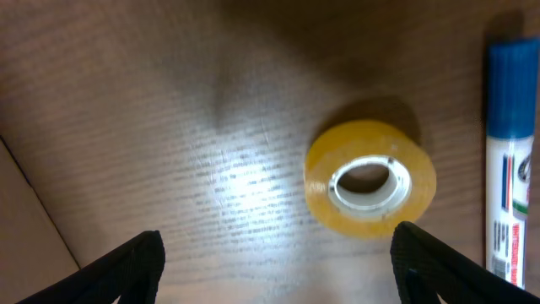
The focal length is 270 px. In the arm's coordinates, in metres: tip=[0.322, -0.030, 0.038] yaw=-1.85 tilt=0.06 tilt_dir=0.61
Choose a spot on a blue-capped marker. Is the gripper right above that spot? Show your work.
Blue-capped marker: pixel (512, 81)
Where the gripper would land: (272, 179)
Error right in the picture ≈ 0.092 m
Error up in the picture ≈ 0.053 m
Picture right, in the arm's axes = (cos(yaw), sin(yaw)) = (cos(-1.85), sin(-1.85)) = (-0.276, -0.961)
Picture up, in the arm's axes = (-sin(yaw), cos(yaw)) = (0.961, -0.276)
Move = error right × picture right + error up × picture up = 0.092 × (-0.276, -0.961) + 0.053 × (0.961, -0.276) = (0.026, -0.103) m
Goal = tip + move = (0.322, -0.030) + (0.026, -0.103) = (0.348, -0.133) m
Length of the move = √(0.026² + (-0.103)²) = 0.106 m
Lined up (within 0.02 m)? 0.106 ≥ 0.02, so no
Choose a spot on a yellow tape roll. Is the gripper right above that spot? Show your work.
Yellow tape roll: pixel (363, 143)
Where the gripper would land: (272, 179)
Error right in the picture ≈ 0.038 m
Error up in the picture ≈ 0.028 m
Picture right, in the arm's axes = (cos(yaw), sin(yaw)) = (cos(-1.85), sin(-1.85)) = (-0.276, -0.961)
Picture up, in the arm's axes = (-sin(yaw), cos(yaw)) = (0.961, -0.276)
Move = error right × picture right + error up × picture up = 0.038 × (-0.276, -0.961) + 0.028 × (0.961, -0.276) = (0.016, -0.044) m
Goal = tip + move = (0.322, -0.030) + (0.016, -0.044) = (0.338, -0.074) m
Length of the move = √(0.016² + (-0.044)²) = 0.047 m
Lined up (within 0.02 m)? 0.047 ≥ 0.02, so no
